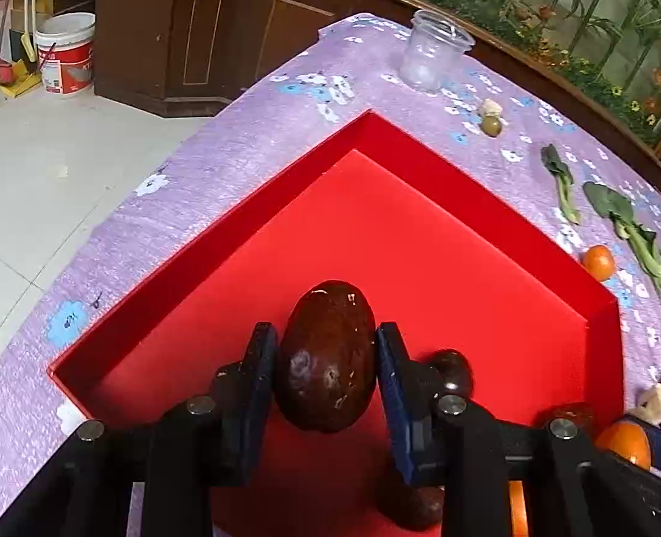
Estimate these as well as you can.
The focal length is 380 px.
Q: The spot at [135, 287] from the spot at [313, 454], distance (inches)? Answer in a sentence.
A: The spot at [313, 454] lies at a distance from the spot at [135, 287] of about 3.5 inches.
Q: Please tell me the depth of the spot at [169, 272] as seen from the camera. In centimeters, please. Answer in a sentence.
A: The spot at [169, 272] is at a depth of 12.3 centimeters.
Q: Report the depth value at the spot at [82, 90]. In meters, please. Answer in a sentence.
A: The range from the camera to the spot at [82, 90] is 1.298 meters.
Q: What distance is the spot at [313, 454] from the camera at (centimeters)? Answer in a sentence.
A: From where the picture was taken, the spot at [313, 454] is about 13.2 centimeters away.
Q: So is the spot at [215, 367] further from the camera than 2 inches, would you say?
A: Yes
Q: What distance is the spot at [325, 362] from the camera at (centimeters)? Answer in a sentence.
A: The spot at [325, 362] lies at roughly 10.0 centimeters from the camera.
